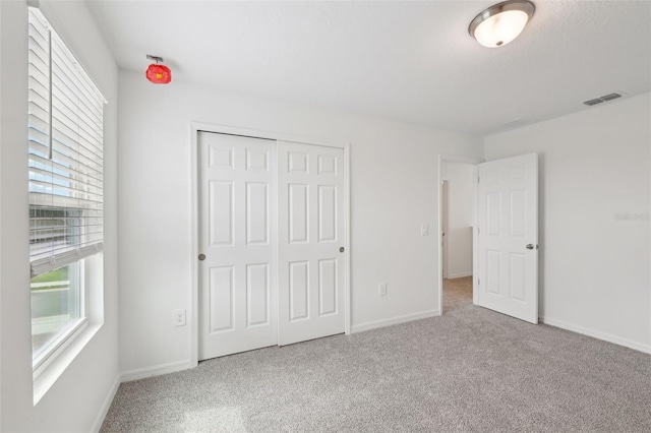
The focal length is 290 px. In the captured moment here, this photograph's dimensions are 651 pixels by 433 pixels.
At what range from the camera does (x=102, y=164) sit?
1.78 m

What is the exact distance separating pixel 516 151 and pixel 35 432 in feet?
14.9

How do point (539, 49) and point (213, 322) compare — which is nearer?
point (539, 49)

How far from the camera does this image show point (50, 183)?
1171 millimetres

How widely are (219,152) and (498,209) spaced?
3.37 meters

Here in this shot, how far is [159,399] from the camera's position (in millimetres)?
1912

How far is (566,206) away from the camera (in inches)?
123

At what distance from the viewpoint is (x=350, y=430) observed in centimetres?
164

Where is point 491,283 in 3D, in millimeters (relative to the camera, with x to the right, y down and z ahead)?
(2160, 865, 3715)

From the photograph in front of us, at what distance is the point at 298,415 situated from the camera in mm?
1772

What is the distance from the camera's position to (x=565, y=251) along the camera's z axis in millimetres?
3133

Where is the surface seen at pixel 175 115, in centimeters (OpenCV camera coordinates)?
(-120, -81, 229)

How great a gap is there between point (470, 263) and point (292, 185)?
15.5 feet

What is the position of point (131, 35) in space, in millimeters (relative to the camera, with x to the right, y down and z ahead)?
(-1184, -1109, 1747)

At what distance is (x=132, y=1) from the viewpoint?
4.85ft

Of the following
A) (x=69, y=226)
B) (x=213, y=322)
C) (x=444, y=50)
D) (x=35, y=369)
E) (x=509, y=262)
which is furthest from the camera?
(x=509, y=262)

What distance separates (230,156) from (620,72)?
3146mm

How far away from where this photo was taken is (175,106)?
2.30m

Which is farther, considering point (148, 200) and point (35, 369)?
point (148, 200)

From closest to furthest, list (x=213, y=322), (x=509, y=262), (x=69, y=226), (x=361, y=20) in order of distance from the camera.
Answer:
(x=69, y=226), (x=361, y=20), (x=213, y=322), (x=509, y=262)

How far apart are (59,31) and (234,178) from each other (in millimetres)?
1427

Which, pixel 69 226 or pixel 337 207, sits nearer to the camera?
pixel 69 226

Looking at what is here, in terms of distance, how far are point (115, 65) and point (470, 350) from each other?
145 inches
